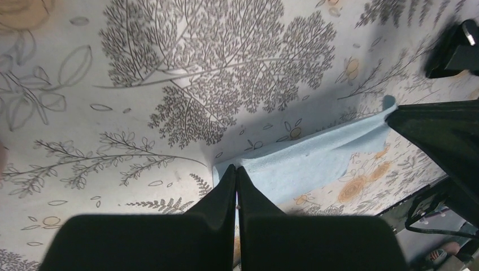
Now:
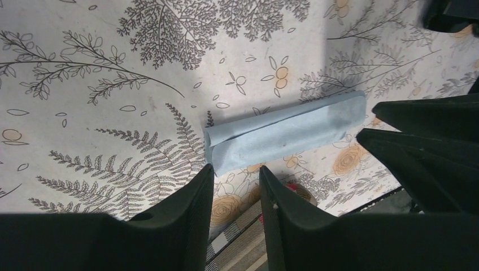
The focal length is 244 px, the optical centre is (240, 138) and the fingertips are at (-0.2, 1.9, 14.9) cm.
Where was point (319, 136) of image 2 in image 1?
[327, 174]
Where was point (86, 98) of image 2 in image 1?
[118, 181]
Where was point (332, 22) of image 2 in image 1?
[343, 85]
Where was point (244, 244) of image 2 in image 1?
out of view
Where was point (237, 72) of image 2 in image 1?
[255, 139]
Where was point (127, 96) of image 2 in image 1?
[155, 174]
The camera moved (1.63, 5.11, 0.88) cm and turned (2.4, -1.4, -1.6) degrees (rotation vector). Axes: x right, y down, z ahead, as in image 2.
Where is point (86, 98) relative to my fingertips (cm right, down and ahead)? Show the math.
In image 1: (118, 181)
Lens distortion: small
Without the rotation = (118, 181) rotated by (-2.4, 1.4, 1.6) degrees = (123, 188)
Disparity in y = 188 - 98 = 90 px
Pixels from centre = 188 - 138 = 50 px
Depth = (focal length * move down - pixels from centre * move ahead) / disparity = (244 * 5.11 - 50 * 0.88) / 90 = (1246.84 - 44) / 90 = 1202.84 / 90 = 13.4 cm
Right of the camera = (x - centre x) * depth / focal length = (86 - 240) * 13.4 / 244 = -8.5 cm
Down from the camera = (y - centre y) * depth / focal length = (98 - 138) * 13.4 / 244 = -2.2 cm
From the fingertips = (right, down, depth) - fingertips = (-8.5, -2.2, 13.4) - (-0.2, 1.9, 14.9) = (-8.3, -4.1, -1.5) cm
Between the fingers? no
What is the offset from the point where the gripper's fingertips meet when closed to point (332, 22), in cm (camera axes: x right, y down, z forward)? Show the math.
In image 1: (343, 85)
Lens distortion: small
Without the rotation = (343, 85) rotated by (-2.4, 1.4, 1.6) degrees = (351, 98)
Disparity in y = 98 - 22 = 76 px
Pixels from centre = 98 - 138 = -40 px
Depth = (focal length * move down - pixels from centre * move ahead) / disparity = (244 * 5.11 - (-40) * 0.88) / 76 = (1246.84 - (-35.2)) / 76 = 1282.04 / 76 = 16.9 cm
Right of the camera = (x - centre x) * depth / focal length = (332 - 240) * 16.9 / 244 = 6.4 cm
Down from the camera = (y - centre y) * depth / focal length = (22 - 138) * 16.9 / 244 = -8.0 cm
From the fingertips = (right, down, depth) - fingertips = (6.4, -8.0, 16.9) - (-0.2, 1.9, 14.9) = (6.6, -9.9, 2.0) cm
Between the fingers? no
